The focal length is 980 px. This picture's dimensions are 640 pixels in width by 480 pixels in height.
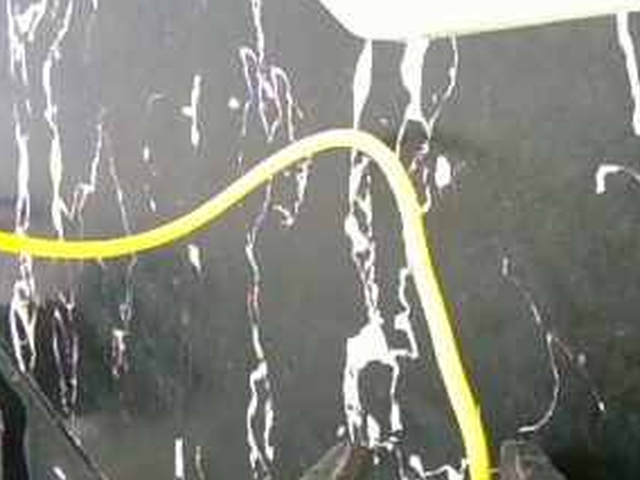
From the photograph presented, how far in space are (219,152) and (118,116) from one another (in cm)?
5.8

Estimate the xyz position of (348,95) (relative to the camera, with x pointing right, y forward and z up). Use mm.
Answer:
(6, 182, 26)

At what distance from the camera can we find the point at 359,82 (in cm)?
17.9

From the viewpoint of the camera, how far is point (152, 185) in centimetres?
26.2

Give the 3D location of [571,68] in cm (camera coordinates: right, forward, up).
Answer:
(3.5, 13.5, 2.4)

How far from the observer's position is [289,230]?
8.07 inches

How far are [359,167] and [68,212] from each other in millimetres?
162

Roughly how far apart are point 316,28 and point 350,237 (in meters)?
0.039

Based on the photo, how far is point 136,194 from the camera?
272 mm

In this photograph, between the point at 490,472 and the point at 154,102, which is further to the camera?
the point at 154,102

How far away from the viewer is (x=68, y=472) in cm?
35.6

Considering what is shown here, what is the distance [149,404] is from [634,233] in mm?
184

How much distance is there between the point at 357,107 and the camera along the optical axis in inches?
7.11

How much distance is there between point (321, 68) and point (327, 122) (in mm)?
10

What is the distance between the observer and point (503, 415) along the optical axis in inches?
5.99

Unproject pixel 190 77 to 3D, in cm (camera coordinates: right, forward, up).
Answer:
(-2.8, 23.7, 3.6)

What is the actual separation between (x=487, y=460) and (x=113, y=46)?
0.550 ft

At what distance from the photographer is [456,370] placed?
0.158 m

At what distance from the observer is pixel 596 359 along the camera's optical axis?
0.439 feet
